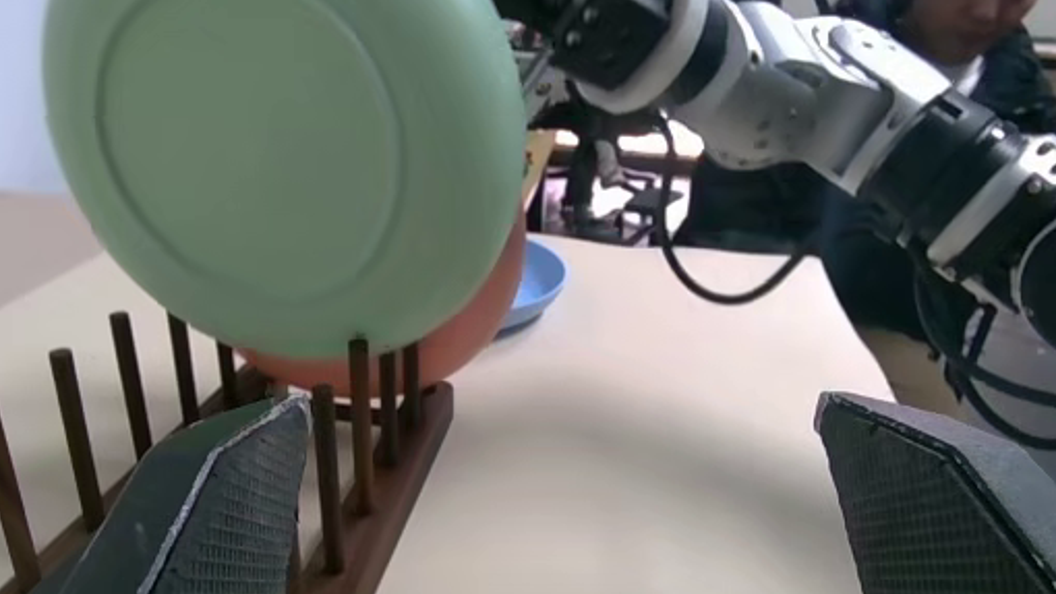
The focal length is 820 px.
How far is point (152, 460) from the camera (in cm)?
7.9
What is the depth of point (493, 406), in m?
0.460
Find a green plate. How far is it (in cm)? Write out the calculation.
Position in the image: (288, 110)
Endpoints: (54, 140), (514, 70)
Span in pixels = √((514 - 54)² + (140 - 70)²) = 465 px
Physical span ≈ 16.7 cm
Distance = focal length · physical span / span in pixels = 820 · 16.7 / 465 = 29.4 cm
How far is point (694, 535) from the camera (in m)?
0.362
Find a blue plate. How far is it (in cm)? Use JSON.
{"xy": [545, 270], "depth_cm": 61.1}
